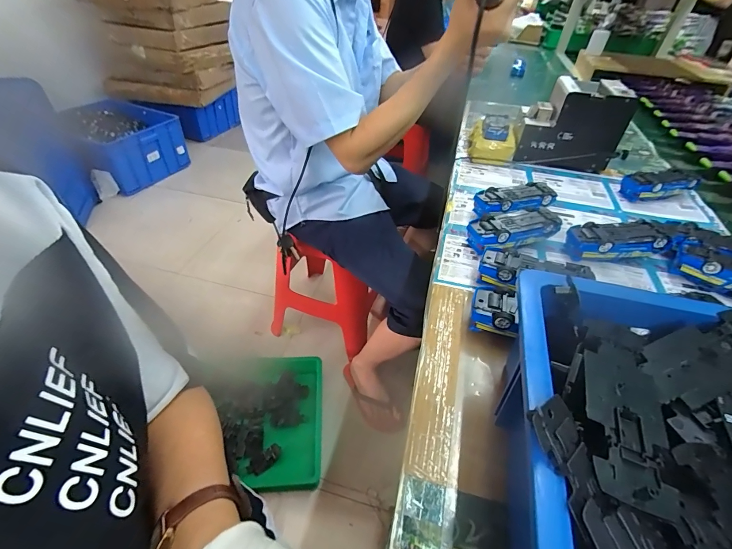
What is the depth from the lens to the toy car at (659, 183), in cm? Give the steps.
Edge pixels: (619, 188), (700, 181)
Actual size across the view ~ 14.9 cm
Apparent size = sqrt((700 - 619)**2 + (188 - 181)**2) = 81 px
Focal length ~ 350 px
Depth = focal length * actual size / apparent size = 350 * 14.9 / 81 = 64.4 cm
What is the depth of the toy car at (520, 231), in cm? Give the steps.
Edge pixels: (466, 237), (562, 220)
Actual size across the view ~ 14.2 cm
Apparent size = sqrt((562 - 466)**2 + (237 - 220)**2) = 97 px
Depth = focal length * actual size / apparent size = 350 * 14.2 / 97 = 51.2 cm
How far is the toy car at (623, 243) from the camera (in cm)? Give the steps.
Edge pixels: (565, 242), (670, 240)
Actual size across the view ~ 15.0 cm
Apparent size = sqrt((670 - 565)**2 + (242 - 240)**2) = 105 px
Depth = focal length * actual size / apparent size = 350 * 15.0 / 105 = 50.0 cm
